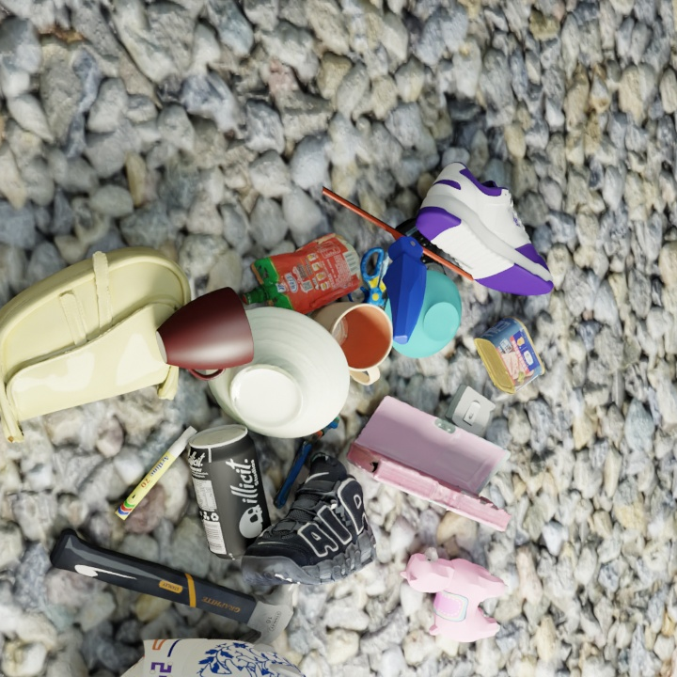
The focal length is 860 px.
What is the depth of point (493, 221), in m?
1.128
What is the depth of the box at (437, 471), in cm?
116.5
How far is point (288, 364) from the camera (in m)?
0.978
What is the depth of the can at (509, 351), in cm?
122.2
